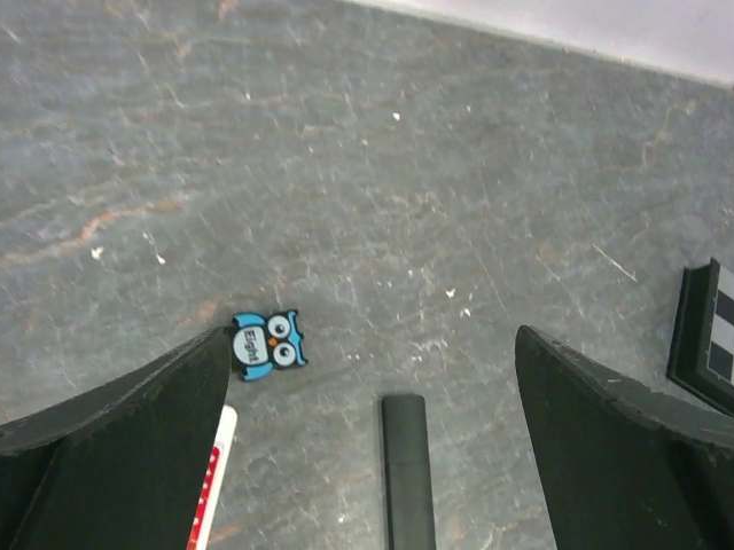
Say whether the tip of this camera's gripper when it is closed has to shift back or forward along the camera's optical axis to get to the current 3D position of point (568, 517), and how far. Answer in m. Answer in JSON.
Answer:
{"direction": "back", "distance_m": 0.042}

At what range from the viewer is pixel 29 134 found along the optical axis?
1.340 feet

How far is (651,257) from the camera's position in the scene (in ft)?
1.984

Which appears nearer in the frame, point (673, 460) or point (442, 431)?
point (673, 460)

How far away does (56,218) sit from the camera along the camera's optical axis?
1.299 ft

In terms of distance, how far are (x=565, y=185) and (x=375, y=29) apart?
0.952 feet

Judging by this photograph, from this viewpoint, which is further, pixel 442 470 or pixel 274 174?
pixel 274 174

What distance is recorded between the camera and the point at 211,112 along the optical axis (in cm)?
46.8

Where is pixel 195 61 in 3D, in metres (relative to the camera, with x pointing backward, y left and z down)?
(-0.480, 0.165, -0.206)

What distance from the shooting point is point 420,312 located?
47.5 centimetres

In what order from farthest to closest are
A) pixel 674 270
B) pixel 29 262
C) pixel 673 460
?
pixel 674 270, pixel 29 262, pixel 673 460

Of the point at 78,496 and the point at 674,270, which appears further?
the point at 674,270

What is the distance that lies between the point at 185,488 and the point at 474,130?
53.3cm

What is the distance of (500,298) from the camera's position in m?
0.511

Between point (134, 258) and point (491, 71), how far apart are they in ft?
1.530

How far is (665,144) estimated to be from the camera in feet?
2.244

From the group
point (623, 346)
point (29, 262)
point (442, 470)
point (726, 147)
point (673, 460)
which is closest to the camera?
point (673, 460)

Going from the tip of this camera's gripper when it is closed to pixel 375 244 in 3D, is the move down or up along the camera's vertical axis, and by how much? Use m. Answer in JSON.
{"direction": "up", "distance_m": 0.048}

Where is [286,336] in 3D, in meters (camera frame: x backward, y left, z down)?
(-0.408, 0.066, 0.050)

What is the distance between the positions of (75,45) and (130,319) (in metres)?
0.258

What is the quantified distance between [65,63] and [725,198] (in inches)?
32.36

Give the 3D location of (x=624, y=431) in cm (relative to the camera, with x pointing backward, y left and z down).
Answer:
(-8.3, -4.4, 2.7)

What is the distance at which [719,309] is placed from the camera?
0.563m

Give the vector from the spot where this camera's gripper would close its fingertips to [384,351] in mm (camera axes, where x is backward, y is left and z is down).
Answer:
(-303, -15, 50)

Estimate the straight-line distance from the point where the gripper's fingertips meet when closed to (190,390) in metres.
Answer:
0.054

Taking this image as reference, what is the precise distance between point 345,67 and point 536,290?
31.8cm

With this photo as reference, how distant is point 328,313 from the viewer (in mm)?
445
